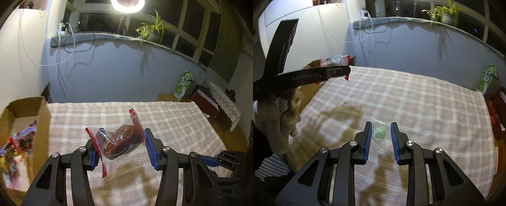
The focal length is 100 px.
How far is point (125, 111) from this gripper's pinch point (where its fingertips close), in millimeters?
158

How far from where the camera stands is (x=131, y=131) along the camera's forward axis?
10.0cm

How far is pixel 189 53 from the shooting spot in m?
1.442

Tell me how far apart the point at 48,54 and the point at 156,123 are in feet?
2.375

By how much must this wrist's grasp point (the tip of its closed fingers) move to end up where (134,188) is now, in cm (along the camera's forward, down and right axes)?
(0.4, 12.2, 1.9)

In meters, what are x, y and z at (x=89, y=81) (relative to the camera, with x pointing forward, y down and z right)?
(0.660, -0.171, -0.253)

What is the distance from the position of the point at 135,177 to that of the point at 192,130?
25.7 cm

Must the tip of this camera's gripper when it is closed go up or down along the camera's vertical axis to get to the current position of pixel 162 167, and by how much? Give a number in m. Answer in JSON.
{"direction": "down", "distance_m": 0.017}

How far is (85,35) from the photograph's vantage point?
43.6 cm

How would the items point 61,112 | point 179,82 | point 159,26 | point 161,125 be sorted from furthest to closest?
point 179,82 → point 159,26 → point 161,125 → point 61,112

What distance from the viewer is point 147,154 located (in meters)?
0.198

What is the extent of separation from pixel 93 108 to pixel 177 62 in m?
0.802

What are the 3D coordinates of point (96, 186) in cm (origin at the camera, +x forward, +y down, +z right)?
(12.6, 14.8, -5.1)

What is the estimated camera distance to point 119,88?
760 mm

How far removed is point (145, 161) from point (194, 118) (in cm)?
28.7

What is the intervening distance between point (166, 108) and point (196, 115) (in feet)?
0.544

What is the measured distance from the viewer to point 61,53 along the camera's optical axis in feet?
1.514

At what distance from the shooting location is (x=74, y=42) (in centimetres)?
43.5

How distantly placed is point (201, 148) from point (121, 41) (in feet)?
2.224

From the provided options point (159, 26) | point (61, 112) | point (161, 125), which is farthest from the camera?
point (159, 26)

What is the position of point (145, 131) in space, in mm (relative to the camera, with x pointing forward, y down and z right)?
(110, 31, 25)

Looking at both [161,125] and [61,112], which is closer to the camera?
[61,112]

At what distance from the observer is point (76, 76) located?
0.606 metres

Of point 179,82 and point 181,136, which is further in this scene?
point 179,82

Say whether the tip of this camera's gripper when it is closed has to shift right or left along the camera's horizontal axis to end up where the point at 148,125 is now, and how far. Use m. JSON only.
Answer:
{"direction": "right", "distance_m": 0.066}

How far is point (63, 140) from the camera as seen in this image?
0.584 ft

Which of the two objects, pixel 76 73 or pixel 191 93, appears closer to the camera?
pixel 76 73
